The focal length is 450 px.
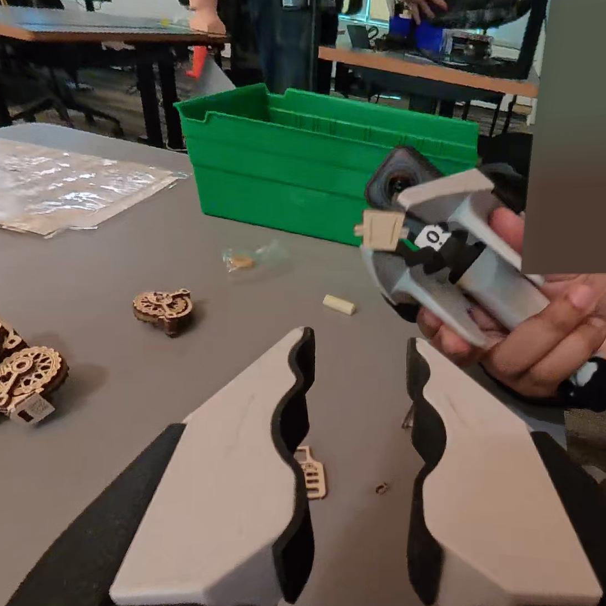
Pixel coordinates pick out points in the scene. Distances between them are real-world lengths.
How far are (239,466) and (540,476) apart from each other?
5.6 centimetres

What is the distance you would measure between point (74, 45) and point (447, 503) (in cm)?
272.5

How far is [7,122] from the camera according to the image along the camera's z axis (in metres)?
2.379

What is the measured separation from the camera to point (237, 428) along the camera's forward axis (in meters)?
0.093

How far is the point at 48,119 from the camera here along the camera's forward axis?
3.737 metres

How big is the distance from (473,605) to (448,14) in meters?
1.922

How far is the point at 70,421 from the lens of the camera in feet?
0.841

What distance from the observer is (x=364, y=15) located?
406.1 cm

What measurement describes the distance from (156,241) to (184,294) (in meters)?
0.131

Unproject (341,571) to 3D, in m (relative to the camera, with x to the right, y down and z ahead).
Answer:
(0.017, 0.120, 0.179)

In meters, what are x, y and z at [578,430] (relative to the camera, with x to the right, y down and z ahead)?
(0.861, 0.403, 1.235)

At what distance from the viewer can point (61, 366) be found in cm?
26.4

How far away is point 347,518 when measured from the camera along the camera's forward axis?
0.662ft

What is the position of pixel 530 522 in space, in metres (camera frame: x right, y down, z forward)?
(0.037, 0.036, 0.063)

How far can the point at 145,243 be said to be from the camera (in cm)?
45.8

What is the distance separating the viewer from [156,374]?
29.3 centimetres

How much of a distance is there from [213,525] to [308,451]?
17.3cm
